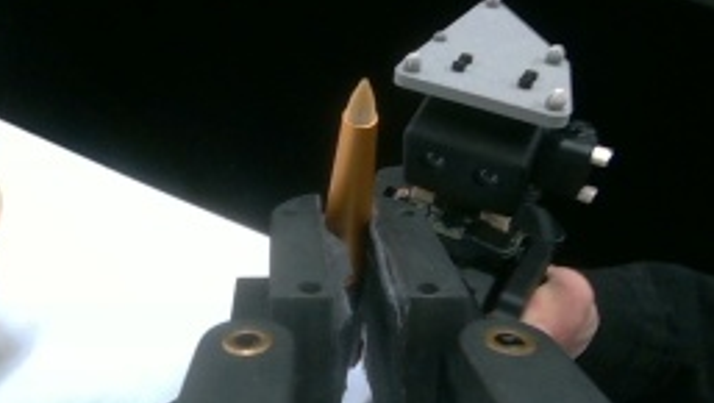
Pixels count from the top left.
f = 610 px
the thin brush handle at pixel x=351, y=170 distance from lens ... 9.7cm
the spot at x=301, y=143 distance from lens ... 94.7cm
the spot at x=59, y=73 distance from lens ... 102.8cm
the spot at x=112, y=215 distance from lens ... 46.2cm
the spot at x=651, y=73 distance from lens ... 82.5cm
the spot at x=9, y=284 distance from lens ... 35.1cm
the spot at x=40, y=93 camera distance ... 105.3cm
